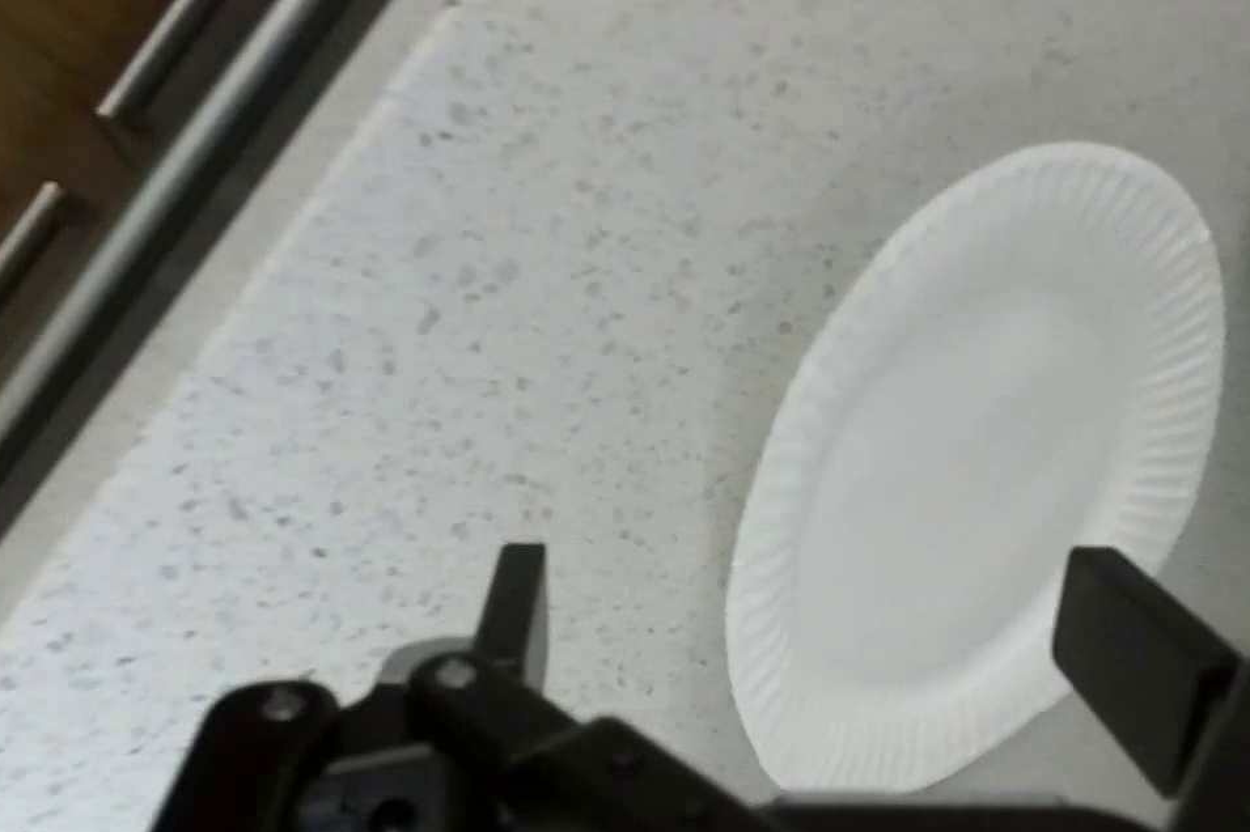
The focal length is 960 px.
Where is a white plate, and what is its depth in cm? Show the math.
Location: (999, 414)
Endpoints: (759, 756), (1182, 192)
Size in pixels = sqrt((1182 - 759)^2 + (756 - 192)^2) = 705 px
Real size ≈ 23.1 cm
Distance = focal length * real size / size in pixels = 960 * 23.1 / 705 = 31.5 cm
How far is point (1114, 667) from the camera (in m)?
0.142
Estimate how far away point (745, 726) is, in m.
0.309
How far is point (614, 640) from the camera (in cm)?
26.6
